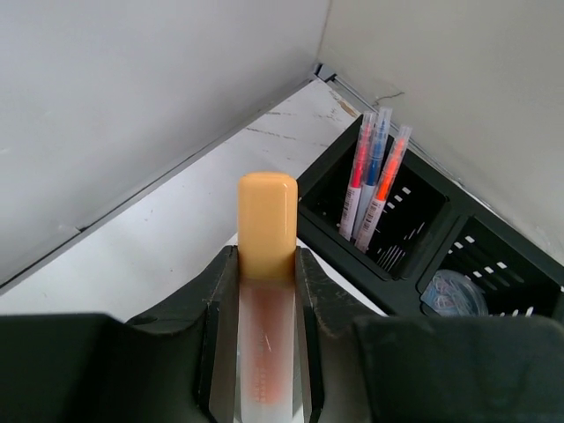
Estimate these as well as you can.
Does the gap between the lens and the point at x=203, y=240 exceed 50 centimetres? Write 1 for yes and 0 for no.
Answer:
0
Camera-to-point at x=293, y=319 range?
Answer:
About 14.4 centimetres
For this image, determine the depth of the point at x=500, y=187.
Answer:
About 40.1 centimetres
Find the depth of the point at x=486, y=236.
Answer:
About 23.7 centimetres
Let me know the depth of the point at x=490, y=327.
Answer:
About 3.4 centimetres
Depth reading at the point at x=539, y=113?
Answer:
About 32.3 centimetres
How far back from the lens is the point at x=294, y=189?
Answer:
About 13.4 centimetres
